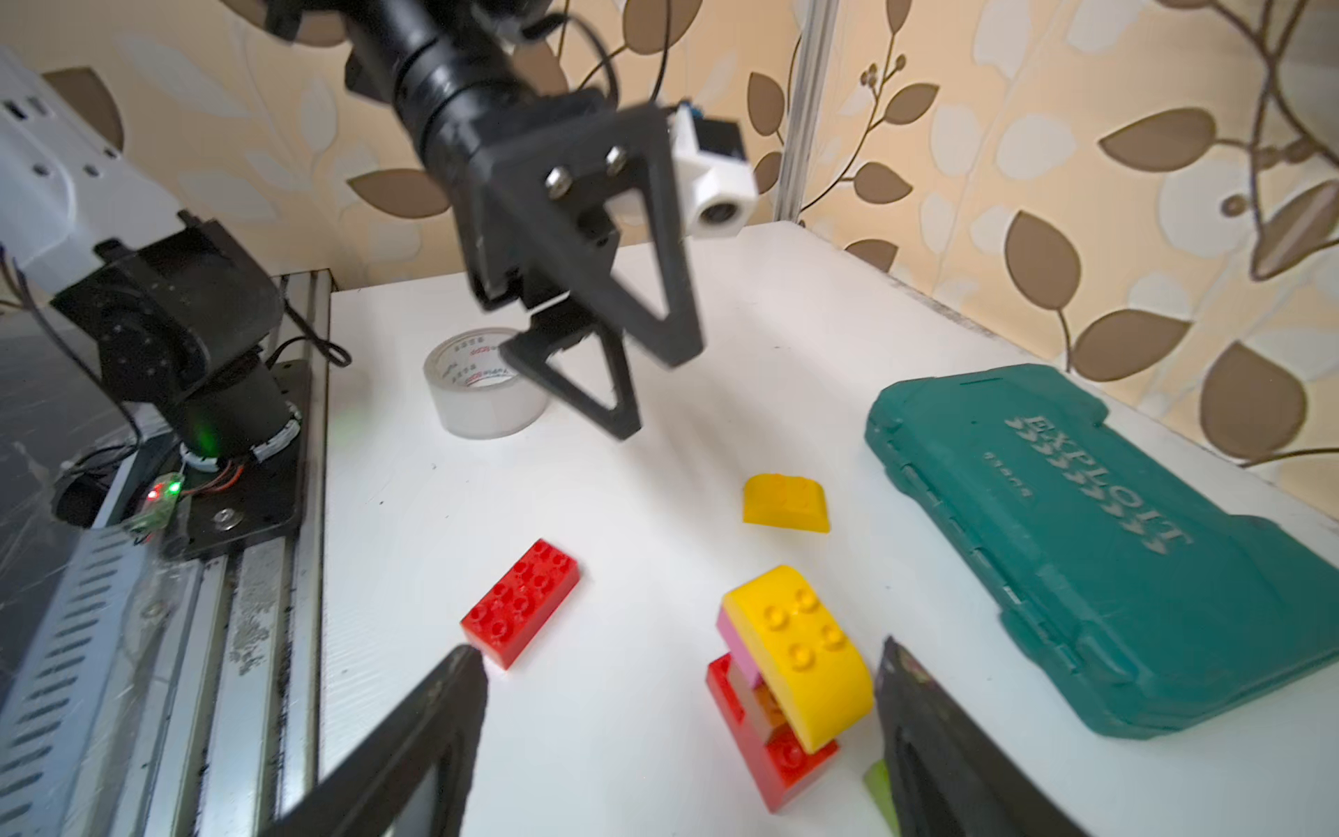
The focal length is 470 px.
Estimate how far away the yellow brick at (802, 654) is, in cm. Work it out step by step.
True size ~ 3.7 cm
Edge pixels: (762, 677), (842, 632)
Apparent size = sqrt((842 - 762)**2 + (677 - 632)**2) = 92 px
Depth = focal length * true size / apparent size = 470 * 3.7 / 92 = 18.9 cm
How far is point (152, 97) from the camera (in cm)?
46.9
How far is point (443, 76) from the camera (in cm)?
18.1
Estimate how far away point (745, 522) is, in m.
0.35
